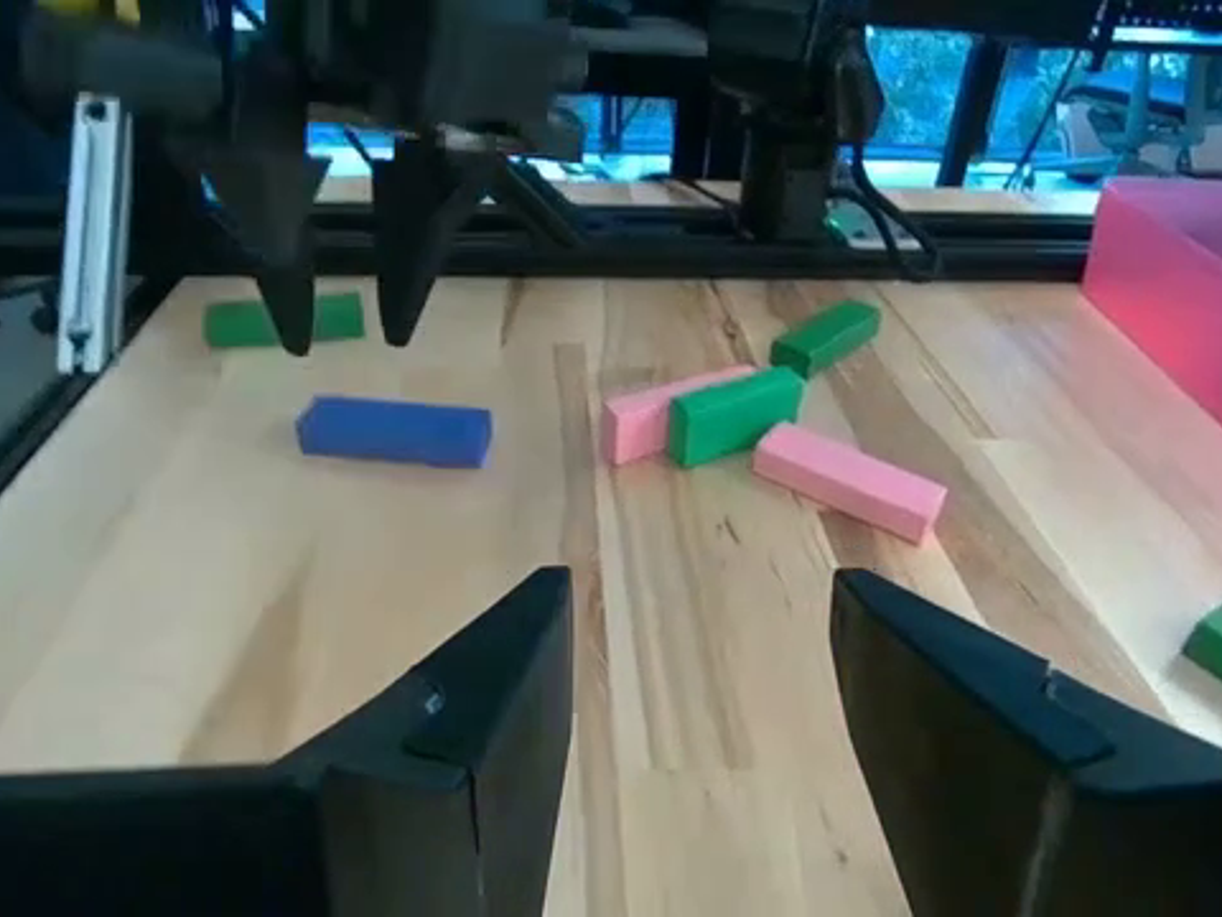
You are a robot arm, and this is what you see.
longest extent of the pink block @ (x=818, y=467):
7 centimeters
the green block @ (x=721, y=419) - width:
3 centimeters
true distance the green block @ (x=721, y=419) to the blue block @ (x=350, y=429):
15 centimeters
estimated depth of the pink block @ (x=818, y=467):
33 centimeters
